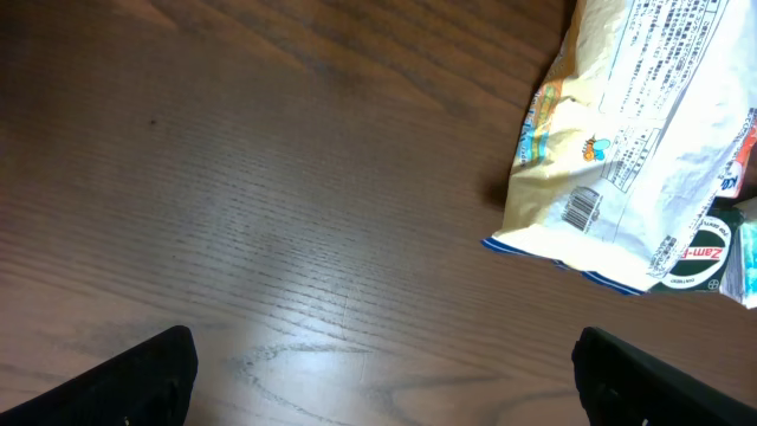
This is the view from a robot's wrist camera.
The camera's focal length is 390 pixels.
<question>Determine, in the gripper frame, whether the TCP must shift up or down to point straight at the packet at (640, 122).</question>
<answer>up</answer>
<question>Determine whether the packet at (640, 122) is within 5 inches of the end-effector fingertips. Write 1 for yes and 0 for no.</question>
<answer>0</answer>
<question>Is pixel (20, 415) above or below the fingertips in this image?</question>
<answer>below</answer>
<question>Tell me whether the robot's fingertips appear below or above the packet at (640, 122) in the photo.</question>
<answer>below</answer>
